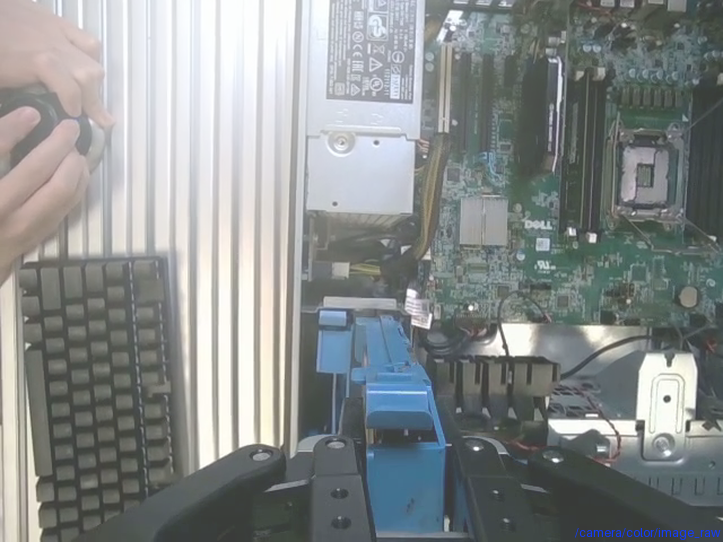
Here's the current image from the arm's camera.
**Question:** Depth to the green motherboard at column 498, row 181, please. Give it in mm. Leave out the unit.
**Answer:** 412

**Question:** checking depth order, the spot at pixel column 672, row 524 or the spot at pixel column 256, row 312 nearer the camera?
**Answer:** spot at pixel column 672, row 524

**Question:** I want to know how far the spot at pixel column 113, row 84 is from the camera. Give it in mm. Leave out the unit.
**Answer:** 415

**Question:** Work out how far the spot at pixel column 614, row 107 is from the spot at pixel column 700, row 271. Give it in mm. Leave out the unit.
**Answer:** 179

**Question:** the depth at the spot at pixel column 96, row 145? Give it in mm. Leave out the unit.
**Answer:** 405

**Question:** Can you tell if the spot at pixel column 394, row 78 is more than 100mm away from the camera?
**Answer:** yes

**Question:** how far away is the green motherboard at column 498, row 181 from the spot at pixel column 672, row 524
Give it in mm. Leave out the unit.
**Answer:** 368

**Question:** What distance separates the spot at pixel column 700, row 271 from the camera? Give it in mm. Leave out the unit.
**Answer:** 425

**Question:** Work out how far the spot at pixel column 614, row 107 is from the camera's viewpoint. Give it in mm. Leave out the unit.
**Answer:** 413

